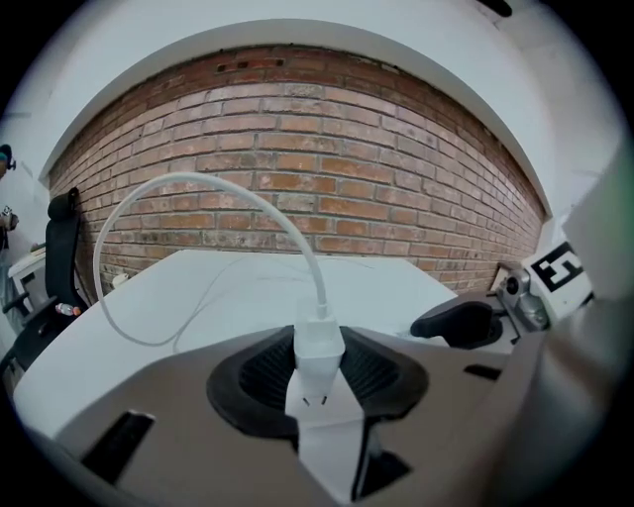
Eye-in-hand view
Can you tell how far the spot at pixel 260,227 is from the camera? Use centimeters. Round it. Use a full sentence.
The camera is separated from the spot at pixel 260,227 by 43 centimeters.

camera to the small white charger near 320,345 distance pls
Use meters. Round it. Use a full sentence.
The camera sees the small white charger near 320,345 at a depth of 0.08 meters.

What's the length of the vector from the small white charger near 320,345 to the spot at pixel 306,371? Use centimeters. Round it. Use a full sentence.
As the crow flies, the small white charger near 320,345 to the spot at pixel 306,371 is 2 centimeters.

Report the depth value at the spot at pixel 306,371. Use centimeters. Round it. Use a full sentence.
Looking through the camera, the spot at pixel 306,371 is about 8 centimeters away.

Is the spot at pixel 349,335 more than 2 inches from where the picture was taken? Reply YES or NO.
YES

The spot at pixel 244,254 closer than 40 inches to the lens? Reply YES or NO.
YES

